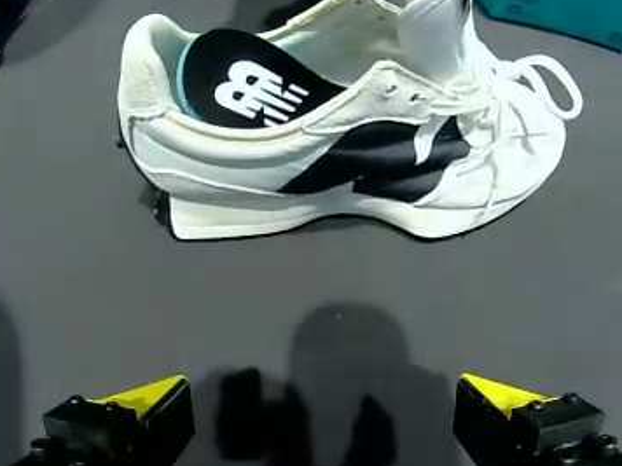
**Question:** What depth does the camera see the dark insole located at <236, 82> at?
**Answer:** In camera coordinates, the dark insole located at <236, 82> has a depth of 17 cm.

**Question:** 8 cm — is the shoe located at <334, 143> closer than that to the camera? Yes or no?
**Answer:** no

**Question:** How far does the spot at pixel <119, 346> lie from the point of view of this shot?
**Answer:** In camera coordinates, the spot at pixel <119, 346> has a depth of 19 cm.

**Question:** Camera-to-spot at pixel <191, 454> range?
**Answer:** The scene depth at the spot at pixel <191, 454> is 17 cm.

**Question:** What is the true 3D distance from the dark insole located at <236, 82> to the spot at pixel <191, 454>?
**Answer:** The distance from the dark insole located at <236, 82> to the spot at pixel <191, 454> is 20 cm.

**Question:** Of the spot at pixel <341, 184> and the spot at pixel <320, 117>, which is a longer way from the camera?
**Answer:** Of the spot at pixel <341, 184> and the spot at pixel <320, 117>, the one sitting further away is the spot at pixel <341, 184>.

